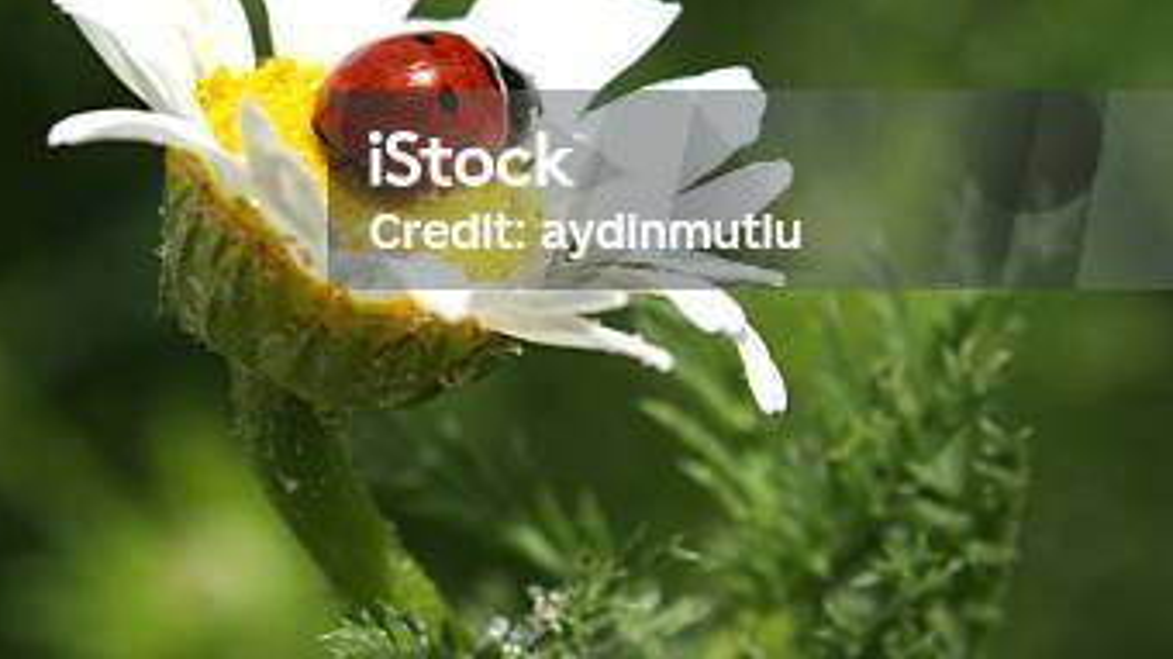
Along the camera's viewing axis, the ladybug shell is 5.4 inches out.
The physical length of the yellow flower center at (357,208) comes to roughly 0.4 inches.
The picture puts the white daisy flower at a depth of 5.1 inches.
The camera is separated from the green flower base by 5.3 inches.
